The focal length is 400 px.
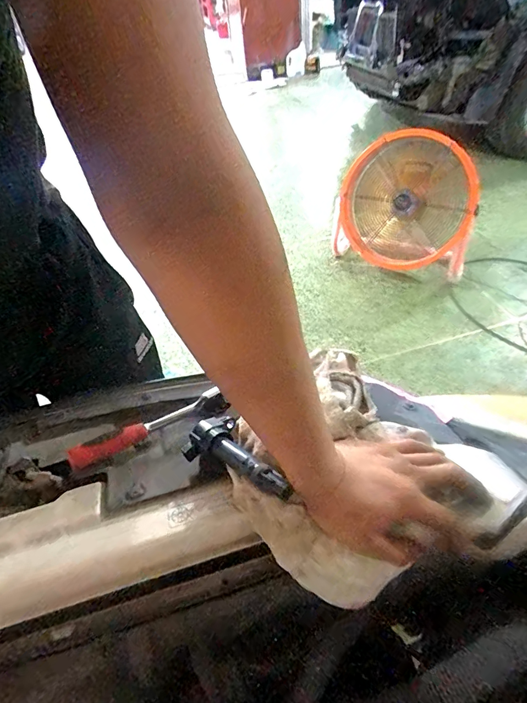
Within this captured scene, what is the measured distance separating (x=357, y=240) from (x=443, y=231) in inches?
15.58

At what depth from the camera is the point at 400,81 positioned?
223.9 cm

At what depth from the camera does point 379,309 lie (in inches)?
65.32

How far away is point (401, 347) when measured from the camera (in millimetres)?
1488

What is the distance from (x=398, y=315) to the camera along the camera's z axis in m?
1.629

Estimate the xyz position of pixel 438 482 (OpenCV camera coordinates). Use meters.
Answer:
(0.164, 0.123, 0.370)

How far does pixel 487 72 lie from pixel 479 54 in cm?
11.0

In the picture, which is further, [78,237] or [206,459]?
[78,237]

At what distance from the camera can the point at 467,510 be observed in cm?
37.7

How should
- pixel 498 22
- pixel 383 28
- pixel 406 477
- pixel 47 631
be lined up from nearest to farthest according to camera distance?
1. pixel 406 477
2. pixel 47 631
3. pixel 498 22
4. pixel 383 28

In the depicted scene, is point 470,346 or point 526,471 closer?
point 526,471

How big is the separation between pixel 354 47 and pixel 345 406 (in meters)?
2.679

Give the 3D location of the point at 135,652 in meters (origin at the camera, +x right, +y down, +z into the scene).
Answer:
(-0.134, 0.313, 0.412)

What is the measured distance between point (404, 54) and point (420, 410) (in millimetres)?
2427

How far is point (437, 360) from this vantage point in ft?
4.574

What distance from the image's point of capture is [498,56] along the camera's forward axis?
176.3 centimetres

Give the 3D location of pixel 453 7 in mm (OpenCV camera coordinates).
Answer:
(898, -1627, 1876)

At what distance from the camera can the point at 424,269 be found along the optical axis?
1.688 meters

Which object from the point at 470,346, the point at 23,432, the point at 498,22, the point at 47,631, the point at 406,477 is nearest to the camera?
the point at 406,477

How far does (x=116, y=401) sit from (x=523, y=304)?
1664 millimetres

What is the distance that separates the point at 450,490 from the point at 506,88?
223.5cm

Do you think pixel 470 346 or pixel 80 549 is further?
pixel 470 346

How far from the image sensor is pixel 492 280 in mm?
1772
